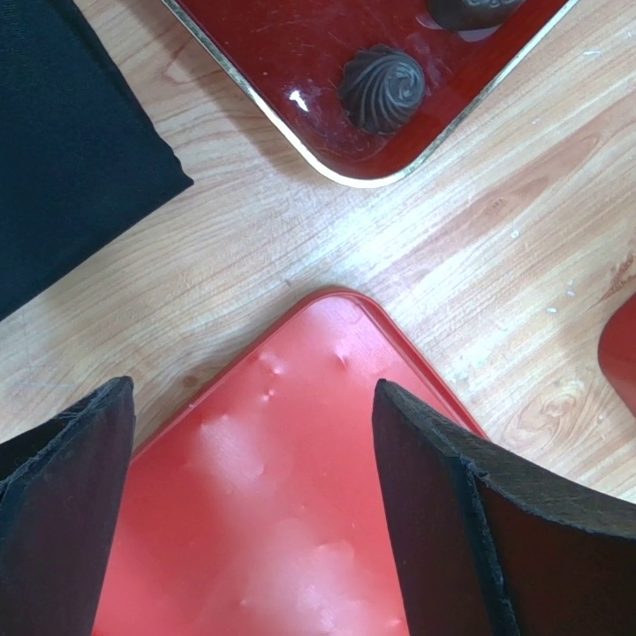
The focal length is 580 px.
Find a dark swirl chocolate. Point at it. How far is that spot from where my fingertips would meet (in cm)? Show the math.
Where the fingertips would meet: at (252, 396), depth ≈ 14.9 cm
Dark swirl chocolate: at (383, 87), depth ≈ 19.0 cm
Ahead = object depth - fingertip depth = 19.0 - 14.9 = 4.1 cm
Right of the fingertips ≈ 4.3 cm
Down from the fingertips ≈ -9.7 cm
Straight-line distance = sqrt(ahead^2 + right^2 + down^2) = sqrt(4.1^2 + 4.3^2 + (-9.7)^2) = 11.4 cm
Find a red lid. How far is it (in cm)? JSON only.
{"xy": [280, 529], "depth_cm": 24.5}
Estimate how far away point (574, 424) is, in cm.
26.8
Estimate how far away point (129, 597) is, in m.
0.238
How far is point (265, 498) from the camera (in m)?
0.240
